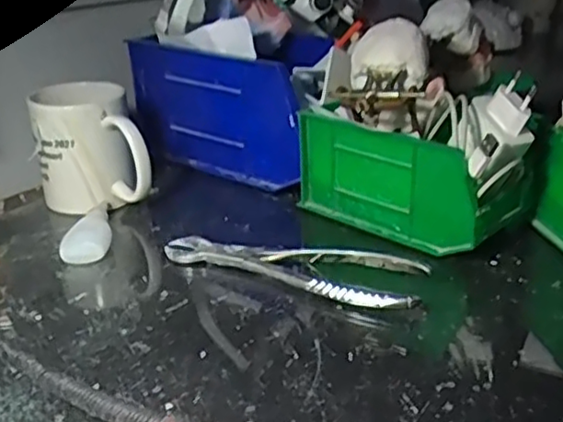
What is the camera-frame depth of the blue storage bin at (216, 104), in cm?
66.5
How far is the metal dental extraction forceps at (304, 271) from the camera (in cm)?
47.9
